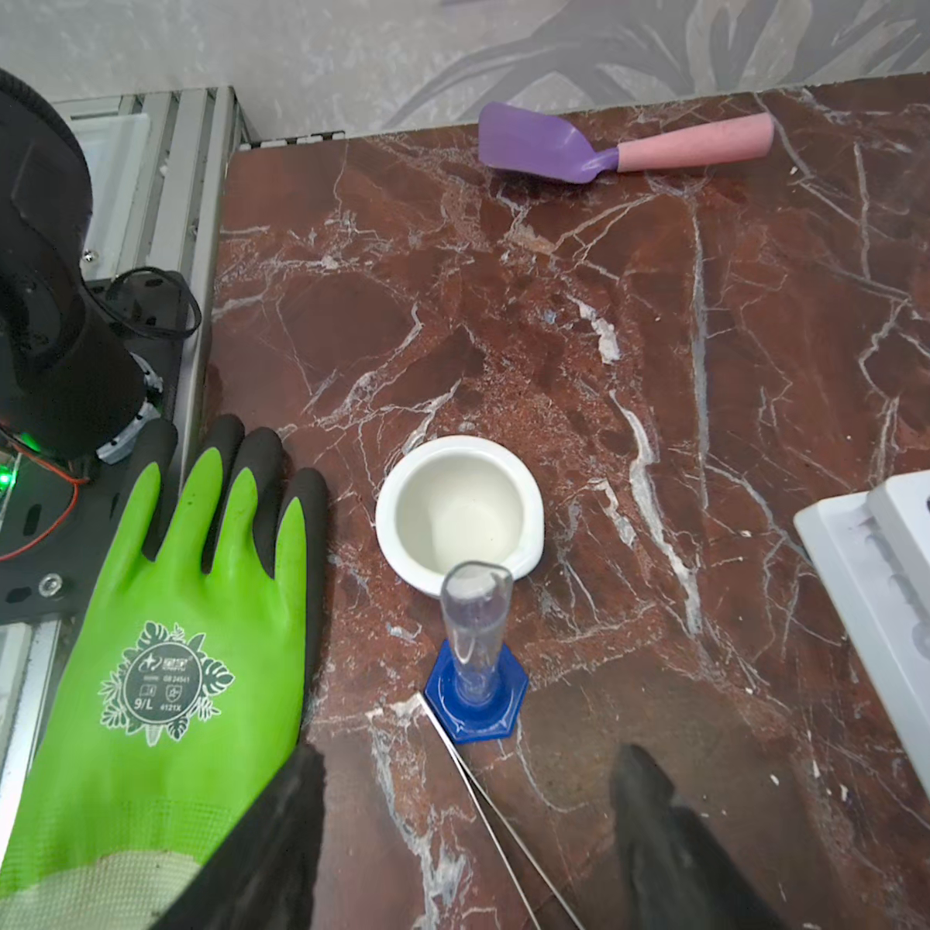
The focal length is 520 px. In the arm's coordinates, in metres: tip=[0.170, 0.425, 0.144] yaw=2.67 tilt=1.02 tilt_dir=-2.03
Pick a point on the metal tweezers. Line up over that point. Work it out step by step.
Metal tweezers: at (439, 728)
Spot straight below the gripper: (467, 792)
Offset right in the image ~ -0.010 m
Offset up in the image ~ 0.020 m
Image right, in the arm's axes = (cos(yaw), sin(yaw)) = (cos(2.67), sin(2.67)) = (-0.891, 0.454)
Image up, in the arm's axes = (-sin(yaw), cos(yaw)) = (-0.454, -0.891)
Move = offset right * image right + offset up * image up = -0.010 * (-0.891, 0.454) + 0.020 * (-0.454, -0.891) = (0.000, -0.022) m
Target = tip + move = (0.170, 0.425) + (0.000, -0.022) = (0.170, 0.403) m
Distance to move = sqrt(0.000**2 + (-0.022)**2) = 0.022 m
Lined up before the move (within 0.02 m)? 0.022 >= 0.02, so no
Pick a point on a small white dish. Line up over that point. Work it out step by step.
Small white dish: at (459, 514)
Spot straight below the gripper: (467, 792)
Offset right in the image ~ -0.003 m
Offset up in the image ~ 0.109 m
Image right, in the arm's axes = (cos(yaw), sin(yaw)) = (cos(2.67), sin(2.67)) = (-0.891, 0.454)
Image up, in the arm's axes = (-sin(yaw), cos(yaw)) = (-0.454, -0.891)
Move = offset right * image right + offset up * image up = -0.003 * (-0.891, 0.454) + 0.109 * (-0.454, -0.891) = (-0.047, -0.098) m
Target = tip + move = (0.170, 0.425) + (-0.047, -0.098) = (0.123, 0.327) m
Distance to move = sqrt((-0.047)**2 + (-0.098)**2) = 0.109 m
Lined up before the move (within 0.02 m)? 0.109 >= 0.02, so no
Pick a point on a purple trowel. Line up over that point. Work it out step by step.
Purple trowel: at (583, 148)
Spot straight below the gripper: (467, 792)
Offset right in the image ~ 0.090 m
Offset up in the image ~ 0.378 m
Image right, in the arm's axes = (cos(yaw), sin(yaw)) = (cos(2.67), sin(2.67)) = (-0.891, 0.454)
Image up, in the arm's axes = (-sin(yaw), cos(yaw)) = (-0.454, -0.891)
Move = offset right * image right + offset up * image up = 0.090 * (-0.891, 0.454) + 0.378 * (-0.454, -0.891) = (-0.252, -0.296) m
Target = tip + move = (0.170, 0.425) + (-0.252, -0.296) = (-0.082, 0.129) m
Distance to move = sqrt((-0.252)**2 + (-0.296)**2) = 0.389 m
Lined up before the move (within 0.02 m)? 0.389 >= 0.02, so no
